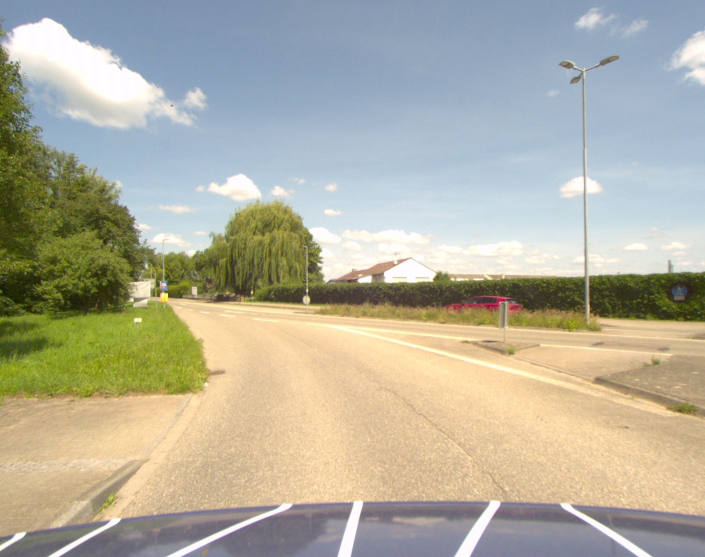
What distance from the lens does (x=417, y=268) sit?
249 feet

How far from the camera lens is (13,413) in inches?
228

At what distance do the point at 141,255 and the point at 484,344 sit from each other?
39326 mm

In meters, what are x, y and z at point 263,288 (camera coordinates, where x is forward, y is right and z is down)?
(61.29, -13.45, 1.55)

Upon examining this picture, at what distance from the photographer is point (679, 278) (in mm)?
20132

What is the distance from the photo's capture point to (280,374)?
8.77m

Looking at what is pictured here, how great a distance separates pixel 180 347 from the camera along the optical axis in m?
12.0

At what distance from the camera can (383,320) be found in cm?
2157

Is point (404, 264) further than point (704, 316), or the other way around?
point (404, 264)

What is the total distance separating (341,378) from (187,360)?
4.11m

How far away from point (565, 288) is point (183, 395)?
23151 millimetres

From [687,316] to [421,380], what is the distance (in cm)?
1944

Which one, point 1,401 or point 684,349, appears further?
point 684,349

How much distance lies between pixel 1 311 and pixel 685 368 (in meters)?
49.6

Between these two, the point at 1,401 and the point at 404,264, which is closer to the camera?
the point at 1,401

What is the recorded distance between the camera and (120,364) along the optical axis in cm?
889

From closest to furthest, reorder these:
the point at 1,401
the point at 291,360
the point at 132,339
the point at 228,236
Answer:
the point at 1,401 < the point at 291,360 < the point at 132,339 < the point at 228,236

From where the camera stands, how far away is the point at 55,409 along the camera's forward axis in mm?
6009

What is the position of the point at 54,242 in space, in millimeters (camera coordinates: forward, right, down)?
(32049, -23175, -2715)

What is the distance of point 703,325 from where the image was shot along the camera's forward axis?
1915 centimetres

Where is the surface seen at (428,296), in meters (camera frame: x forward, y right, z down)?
(31.72, 6.04, 1.44)

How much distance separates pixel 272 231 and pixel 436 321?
4759 centimetres

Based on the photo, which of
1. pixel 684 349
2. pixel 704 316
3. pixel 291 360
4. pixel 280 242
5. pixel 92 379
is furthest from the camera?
pixel 280 242
